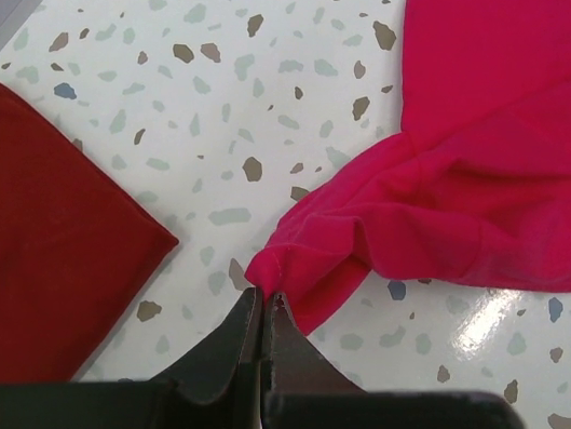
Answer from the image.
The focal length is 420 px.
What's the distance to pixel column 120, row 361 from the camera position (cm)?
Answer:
30.8 cm.
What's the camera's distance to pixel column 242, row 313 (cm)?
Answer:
11.5 cm.
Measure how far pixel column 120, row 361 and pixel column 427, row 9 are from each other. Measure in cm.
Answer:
34.2 cm.
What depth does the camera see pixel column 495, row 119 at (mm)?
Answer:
276 mm.
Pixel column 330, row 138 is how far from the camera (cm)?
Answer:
31.2 cm.
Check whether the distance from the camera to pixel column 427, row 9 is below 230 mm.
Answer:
Nope.
